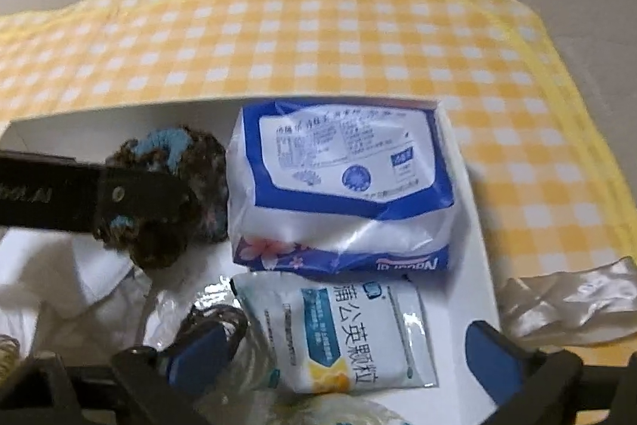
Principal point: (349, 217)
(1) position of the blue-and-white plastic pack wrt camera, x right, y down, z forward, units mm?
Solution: (-8, -14, 221)
